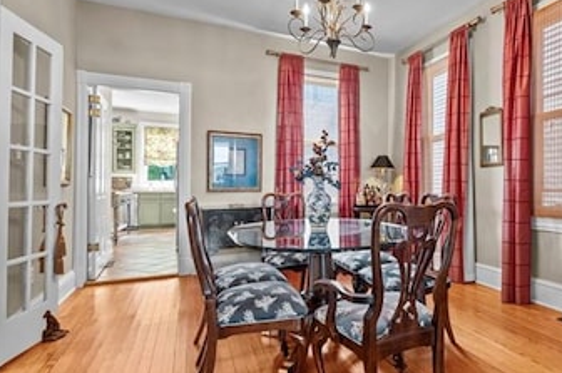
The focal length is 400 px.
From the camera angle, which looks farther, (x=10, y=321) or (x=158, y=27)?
(x=158, y=27)

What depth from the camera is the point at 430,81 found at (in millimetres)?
4695

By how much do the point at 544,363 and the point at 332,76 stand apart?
13.9ft

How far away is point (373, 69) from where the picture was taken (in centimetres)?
548

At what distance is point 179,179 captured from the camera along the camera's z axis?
490cm

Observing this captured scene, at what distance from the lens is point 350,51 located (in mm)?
5396

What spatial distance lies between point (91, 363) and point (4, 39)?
192 cm

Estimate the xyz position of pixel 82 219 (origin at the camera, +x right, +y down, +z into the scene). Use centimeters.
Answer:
(-191, 36, 461)

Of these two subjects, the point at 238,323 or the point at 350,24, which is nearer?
the point at 238,323

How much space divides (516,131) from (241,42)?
3.39 metres

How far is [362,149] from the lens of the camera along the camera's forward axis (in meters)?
5.46

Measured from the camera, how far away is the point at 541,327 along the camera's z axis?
251 cm

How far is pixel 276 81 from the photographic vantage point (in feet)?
17.0

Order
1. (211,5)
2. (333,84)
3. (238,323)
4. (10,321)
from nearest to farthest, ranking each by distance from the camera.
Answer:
(238,323) < (10,321) < (211,5) < (333,84)

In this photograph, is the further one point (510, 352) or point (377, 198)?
point (377, 198)

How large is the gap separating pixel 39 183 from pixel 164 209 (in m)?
6.71

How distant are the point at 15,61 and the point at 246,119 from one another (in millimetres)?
2532

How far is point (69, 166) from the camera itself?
431cm

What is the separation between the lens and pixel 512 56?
317 cm

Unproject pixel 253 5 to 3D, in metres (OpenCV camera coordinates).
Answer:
(-0.21, -1.89, 4.42)

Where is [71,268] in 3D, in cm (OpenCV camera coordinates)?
(-191, 80, 434)

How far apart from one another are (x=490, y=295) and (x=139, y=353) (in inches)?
114

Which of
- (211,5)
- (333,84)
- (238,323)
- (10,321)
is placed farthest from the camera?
(333,84)
